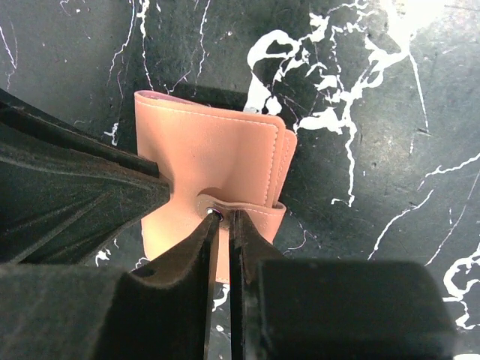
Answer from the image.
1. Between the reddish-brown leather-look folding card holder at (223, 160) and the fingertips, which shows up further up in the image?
The reddish-brown leather-look folding card holder at (223, 160).
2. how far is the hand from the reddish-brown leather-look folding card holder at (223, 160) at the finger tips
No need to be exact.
Roughly 3cm.
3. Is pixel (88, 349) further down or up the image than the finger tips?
Down.
